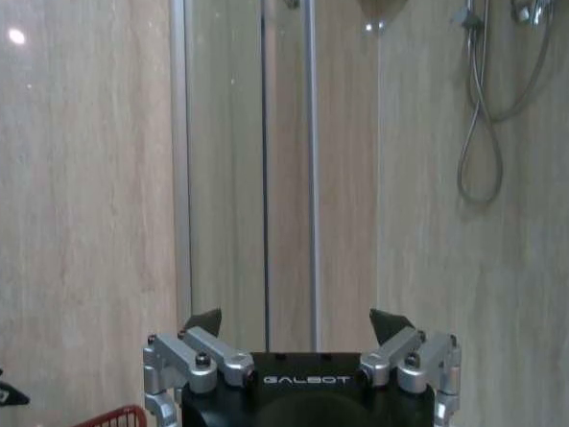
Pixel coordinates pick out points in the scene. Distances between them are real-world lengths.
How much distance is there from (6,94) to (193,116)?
389 mm

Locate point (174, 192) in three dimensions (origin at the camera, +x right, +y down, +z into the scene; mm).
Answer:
(-298, -43, 842)

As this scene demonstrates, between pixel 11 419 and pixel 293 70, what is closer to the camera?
pixel 11 419

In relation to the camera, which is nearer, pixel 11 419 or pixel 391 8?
pixel 11 419

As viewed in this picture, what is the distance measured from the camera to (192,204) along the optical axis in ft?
2.793

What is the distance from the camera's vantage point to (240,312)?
3.126 ft

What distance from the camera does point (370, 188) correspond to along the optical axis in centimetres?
134.8

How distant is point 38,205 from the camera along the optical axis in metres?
0.678

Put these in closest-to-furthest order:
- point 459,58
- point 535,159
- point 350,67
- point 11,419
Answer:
point 11,419 < point 535,159 < point 459,58 < point 350,67

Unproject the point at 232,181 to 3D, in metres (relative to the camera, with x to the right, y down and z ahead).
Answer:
(-0.158, -0.072, 0.952)

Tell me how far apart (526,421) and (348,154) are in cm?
86.4

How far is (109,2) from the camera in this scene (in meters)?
0.746

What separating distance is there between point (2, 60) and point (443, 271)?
4.336 feet

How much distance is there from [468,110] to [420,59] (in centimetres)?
24.5

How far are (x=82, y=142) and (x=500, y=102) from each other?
1197 mm

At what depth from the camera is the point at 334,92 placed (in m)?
1.208

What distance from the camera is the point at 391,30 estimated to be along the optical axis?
1300mm

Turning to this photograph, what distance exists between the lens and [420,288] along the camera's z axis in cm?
121.1

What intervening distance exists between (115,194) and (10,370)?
350 millimetres

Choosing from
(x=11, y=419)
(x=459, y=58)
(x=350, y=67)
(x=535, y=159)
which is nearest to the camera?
(x=11, y=419)

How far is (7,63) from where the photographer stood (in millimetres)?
641

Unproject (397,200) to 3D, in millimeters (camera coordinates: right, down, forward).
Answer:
(459, -41, 1284)

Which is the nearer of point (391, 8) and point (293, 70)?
point (293, 70)
